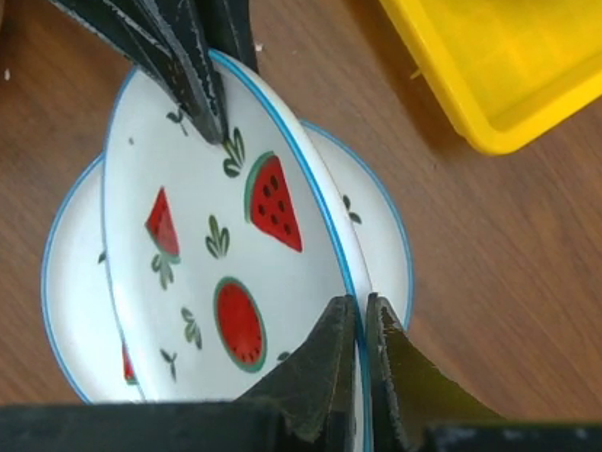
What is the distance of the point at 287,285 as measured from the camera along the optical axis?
197 mm

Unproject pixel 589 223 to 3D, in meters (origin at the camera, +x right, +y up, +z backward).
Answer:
(0.191, 0.002, -0.360)

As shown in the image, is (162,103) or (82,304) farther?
(82,304)

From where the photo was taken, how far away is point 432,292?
35.7cm

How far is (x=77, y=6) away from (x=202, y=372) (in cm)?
16.0

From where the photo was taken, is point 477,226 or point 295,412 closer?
point 295,412

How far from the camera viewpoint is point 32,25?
0.34m

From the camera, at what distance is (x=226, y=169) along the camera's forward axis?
21.7cm

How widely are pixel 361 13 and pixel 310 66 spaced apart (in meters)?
0.04

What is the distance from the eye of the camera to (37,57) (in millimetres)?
339

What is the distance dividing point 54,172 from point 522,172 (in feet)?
0.93

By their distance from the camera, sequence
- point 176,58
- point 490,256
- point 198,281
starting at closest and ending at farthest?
point 176,58
point 198,281
point 490,256

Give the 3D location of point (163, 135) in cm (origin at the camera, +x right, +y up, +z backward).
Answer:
(-5.8, 3.8, -25.1)

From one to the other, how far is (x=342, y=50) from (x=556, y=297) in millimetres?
210

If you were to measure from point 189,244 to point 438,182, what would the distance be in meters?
0.17

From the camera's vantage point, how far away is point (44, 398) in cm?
34.8

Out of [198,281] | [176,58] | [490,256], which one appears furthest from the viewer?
[490,256]

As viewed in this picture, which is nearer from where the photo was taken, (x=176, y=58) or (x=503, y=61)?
(x=176, y=58)

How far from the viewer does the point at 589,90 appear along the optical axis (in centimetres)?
29.4

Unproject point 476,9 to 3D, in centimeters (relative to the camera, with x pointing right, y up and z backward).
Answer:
(10.9, 13.4, -34.6)

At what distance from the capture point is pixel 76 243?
1.094 ft

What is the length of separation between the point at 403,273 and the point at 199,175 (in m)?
0.15

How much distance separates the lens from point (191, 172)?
241 millimetres
